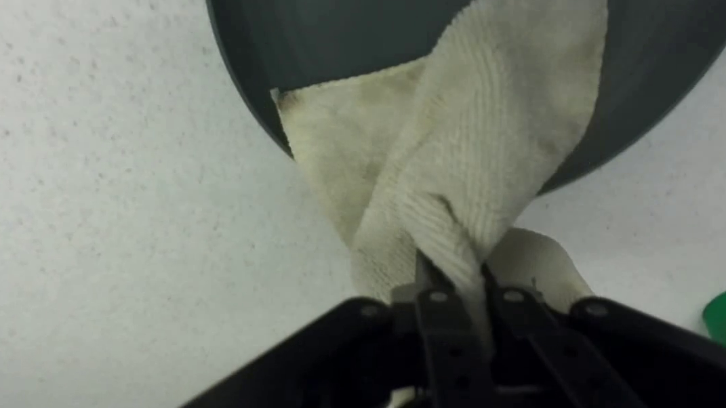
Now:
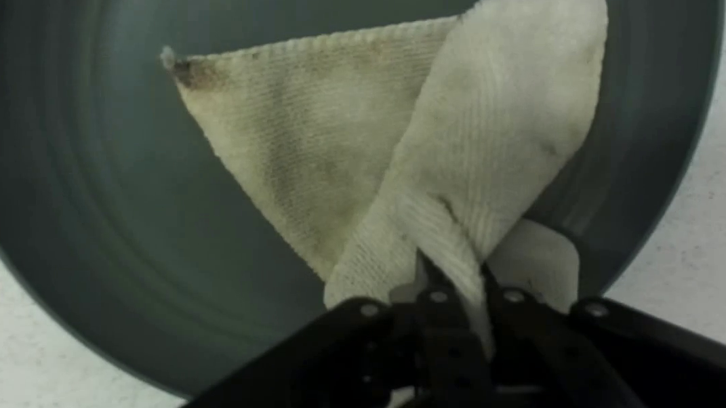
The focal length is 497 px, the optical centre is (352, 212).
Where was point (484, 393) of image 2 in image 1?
on the gripper
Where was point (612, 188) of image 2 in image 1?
[682, 32]
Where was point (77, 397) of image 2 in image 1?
[263, 202]
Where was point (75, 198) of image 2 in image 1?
[274, 53]
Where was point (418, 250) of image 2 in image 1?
moved
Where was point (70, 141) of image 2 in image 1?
[271, 11]
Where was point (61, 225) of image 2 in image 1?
[267, 73]
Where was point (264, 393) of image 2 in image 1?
on the gripper
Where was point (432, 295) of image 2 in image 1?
on the gripper
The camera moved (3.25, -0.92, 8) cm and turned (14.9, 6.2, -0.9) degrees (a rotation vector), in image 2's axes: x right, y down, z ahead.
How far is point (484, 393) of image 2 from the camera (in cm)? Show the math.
Same point in image 1: it moves with the camera, so can't triangulate
Depth by eye ≈ 8.6 cm
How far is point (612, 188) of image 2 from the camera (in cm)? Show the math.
Same point in image 1: (682, 32)
Lens distortion: small
With the camera's turn undone = (682, 32) rotated by (-14.9, -6.2, 0.9) degrees = (596, 179)
Shift in x = 596 - 612 = -16 px
Pixels from centre = 596 - 352 = 244 px
Depth = (focal length · move right - pixels from centre · move ahead) / shift = (497 · 3.25 - 244 · 8) / (-16) = (1615.25 - 1952) / (-16) = -336.75 / (-16) = 21.0 cm
